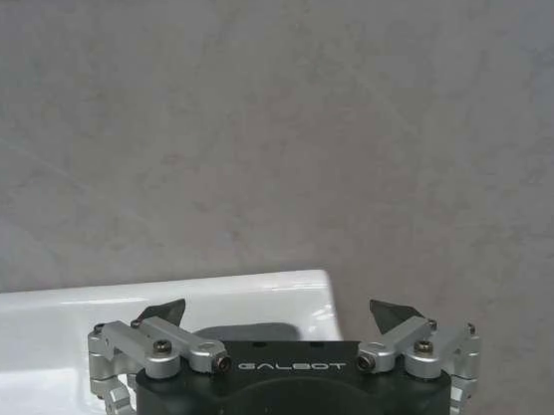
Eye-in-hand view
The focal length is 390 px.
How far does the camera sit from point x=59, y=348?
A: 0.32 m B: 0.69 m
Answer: A
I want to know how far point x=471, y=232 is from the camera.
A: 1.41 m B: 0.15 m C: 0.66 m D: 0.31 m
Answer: D
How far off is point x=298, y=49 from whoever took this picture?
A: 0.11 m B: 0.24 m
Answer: B
